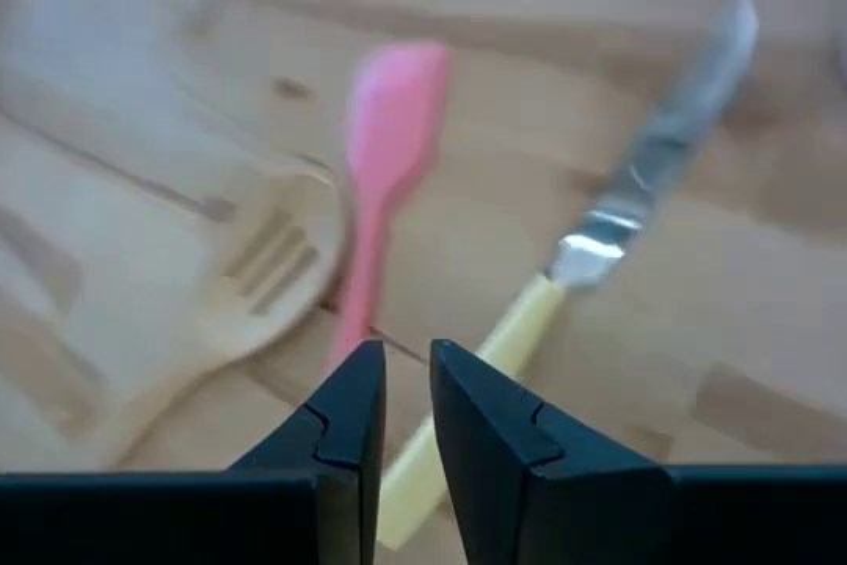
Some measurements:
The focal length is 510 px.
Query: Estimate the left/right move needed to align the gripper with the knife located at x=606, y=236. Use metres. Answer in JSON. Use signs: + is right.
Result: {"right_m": 0.070}
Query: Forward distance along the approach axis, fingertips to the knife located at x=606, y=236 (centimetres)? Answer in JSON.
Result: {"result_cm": 7.0}
